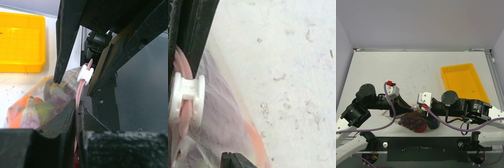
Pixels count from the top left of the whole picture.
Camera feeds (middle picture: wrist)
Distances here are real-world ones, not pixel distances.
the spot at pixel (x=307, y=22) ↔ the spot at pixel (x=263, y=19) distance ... 68 mm
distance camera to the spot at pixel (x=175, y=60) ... 124 mm
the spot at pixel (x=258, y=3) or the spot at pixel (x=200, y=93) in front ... the spot at pixel (x=200, y=93)
